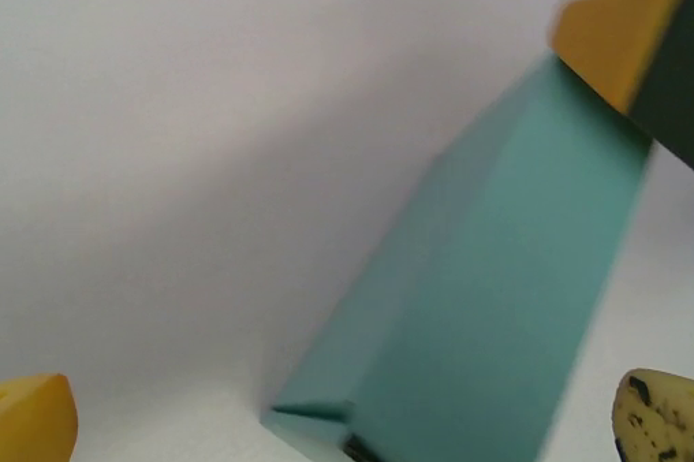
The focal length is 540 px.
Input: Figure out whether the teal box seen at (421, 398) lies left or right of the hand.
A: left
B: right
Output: B
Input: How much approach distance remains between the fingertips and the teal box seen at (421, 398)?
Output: 1.8 cm
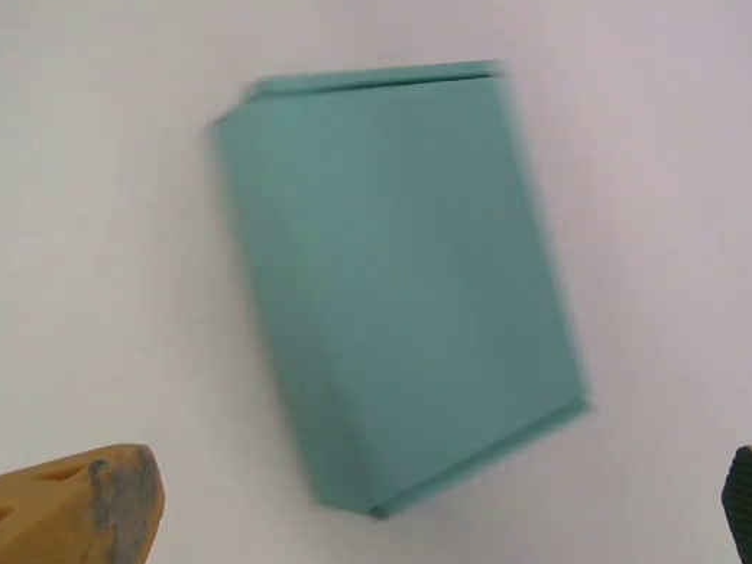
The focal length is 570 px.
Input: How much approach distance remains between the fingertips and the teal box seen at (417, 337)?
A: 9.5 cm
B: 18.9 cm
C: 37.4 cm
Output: A
